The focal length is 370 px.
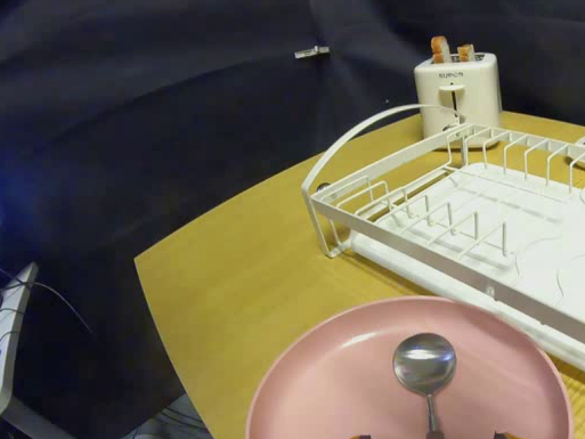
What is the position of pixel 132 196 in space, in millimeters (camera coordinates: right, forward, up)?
(-422, 910, 86)

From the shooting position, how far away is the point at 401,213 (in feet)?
1.31

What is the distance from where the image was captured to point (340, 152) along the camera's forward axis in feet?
2.16

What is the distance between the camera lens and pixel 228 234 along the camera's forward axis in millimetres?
517

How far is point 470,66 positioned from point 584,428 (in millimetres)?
498

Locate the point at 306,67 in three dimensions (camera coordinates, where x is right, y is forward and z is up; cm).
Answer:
(-0.2, 98.5, 48.8)

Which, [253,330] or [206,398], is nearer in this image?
[206,398]

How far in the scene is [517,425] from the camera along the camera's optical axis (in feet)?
0.50

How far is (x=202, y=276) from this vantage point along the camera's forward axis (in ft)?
1.45

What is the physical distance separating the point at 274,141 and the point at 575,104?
74.9cm

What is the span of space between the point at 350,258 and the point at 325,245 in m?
0.03

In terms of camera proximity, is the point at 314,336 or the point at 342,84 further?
the point at 342,84

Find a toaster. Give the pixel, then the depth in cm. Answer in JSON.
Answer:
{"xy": [457, 92], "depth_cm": 45.7}

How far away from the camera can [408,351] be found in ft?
0.72

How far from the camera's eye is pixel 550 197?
0.34 metres

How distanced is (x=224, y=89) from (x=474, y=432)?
3.207ft

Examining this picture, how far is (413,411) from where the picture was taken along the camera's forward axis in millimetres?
191

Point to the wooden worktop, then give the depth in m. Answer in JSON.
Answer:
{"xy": [220, 278], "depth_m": 0.423}
